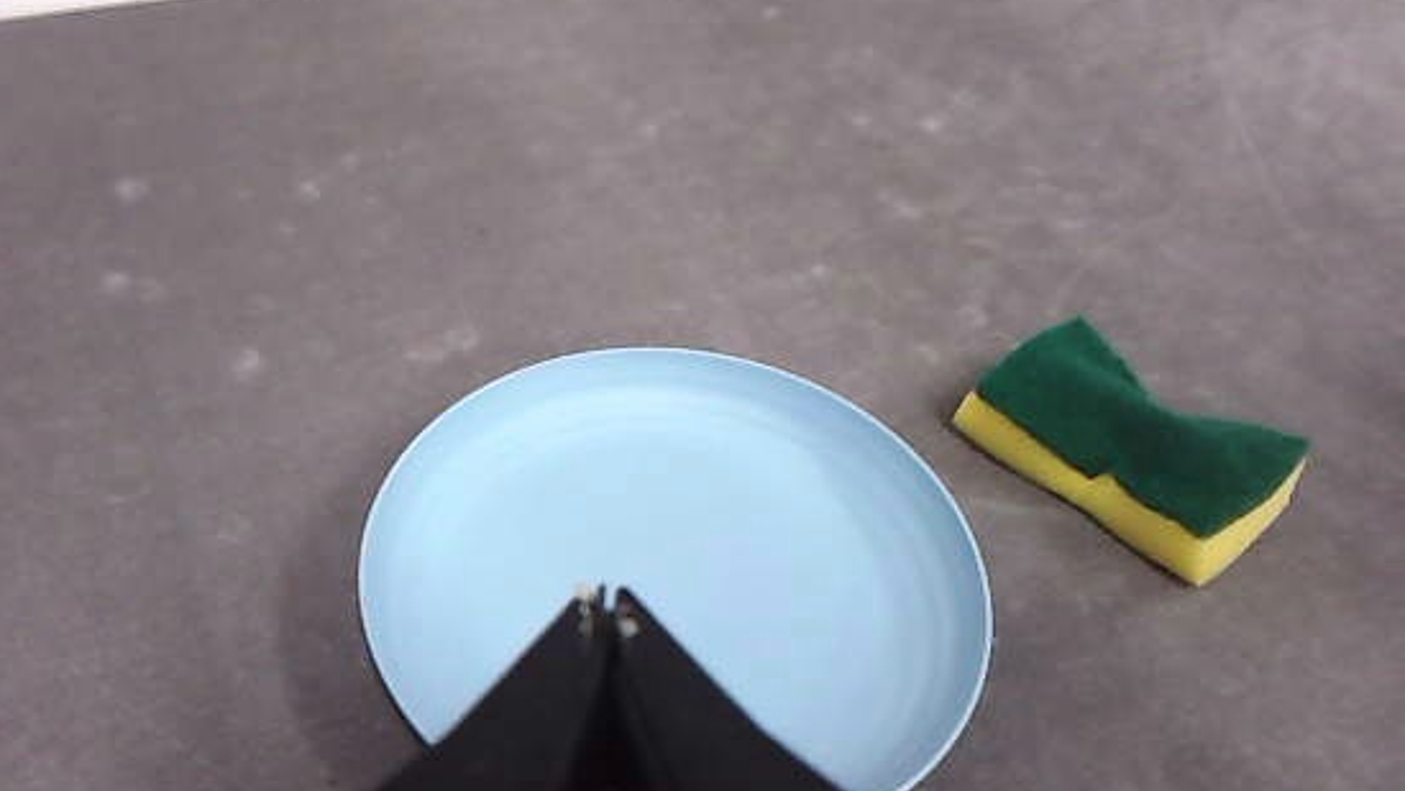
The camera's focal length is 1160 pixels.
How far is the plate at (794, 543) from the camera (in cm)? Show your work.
Actual size ≈ 20.4 cm
Opposite edges: (369, 514), (989, 611)
Size in pixels = √((989 - 369)² + (611 - 514)²) = 628 px
Depth = focal length · actual size / size in pixels = 1160 · 20.4 / 628 = 37.7 cm
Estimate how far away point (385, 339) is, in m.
0.489
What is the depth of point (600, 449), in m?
0.438
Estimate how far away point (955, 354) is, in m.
0.504
